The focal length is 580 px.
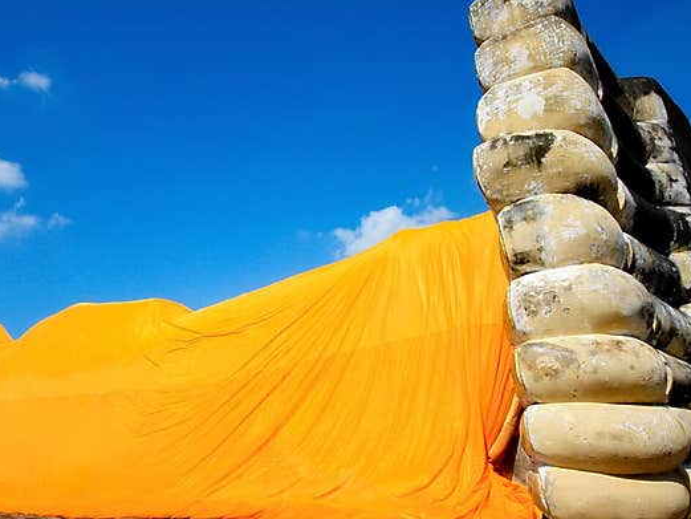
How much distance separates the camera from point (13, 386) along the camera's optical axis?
27.8 ft

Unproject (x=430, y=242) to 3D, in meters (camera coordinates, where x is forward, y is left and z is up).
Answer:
(6.85, -0.95, 0.17)

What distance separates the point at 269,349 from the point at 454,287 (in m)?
2.30

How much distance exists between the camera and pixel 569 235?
206 cm

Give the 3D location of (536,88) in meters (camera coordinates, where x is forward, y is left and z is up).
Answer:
(2.32, -0.69, 0.62)

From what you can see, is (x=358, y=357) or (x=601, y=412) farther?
(x=358, y=357)

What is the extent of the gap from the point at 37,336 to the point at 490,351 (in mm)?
7481

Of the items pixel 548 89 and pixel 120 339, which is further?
pixel 120 339

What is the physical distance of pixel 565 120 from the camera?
2.26 m

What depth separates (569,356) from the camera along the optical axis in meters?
1.92

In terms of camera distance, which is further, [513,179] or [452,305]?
[452,305]

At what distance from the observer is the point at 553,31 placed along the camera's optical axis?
241cm

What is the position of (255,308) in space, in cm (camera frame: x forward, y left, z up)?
(757, 121, -66)

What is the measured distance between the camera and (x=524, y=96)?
2.34m

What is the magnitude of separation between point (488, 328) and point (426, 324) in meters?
0.68

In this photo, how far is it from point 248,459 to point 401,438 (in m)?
1.79

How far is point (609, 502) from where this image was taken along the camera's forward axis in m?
1.80

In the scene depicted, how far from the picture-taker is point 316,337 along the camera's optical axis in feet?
22.5

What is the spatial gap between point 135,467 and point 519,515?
14.5 feet

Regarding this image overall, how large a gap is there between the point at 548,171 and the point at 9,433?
28.1 ft

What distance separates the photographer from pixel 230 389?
22.4 feet

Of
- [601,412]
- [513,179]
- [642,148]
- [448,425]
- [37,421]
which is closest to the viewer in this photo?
[601,412]

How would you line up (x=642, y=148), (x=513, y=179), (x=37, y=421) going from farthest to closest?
1. (x=37, y=421)
2. (x=642, y=148)
3. (x=513, y=179)
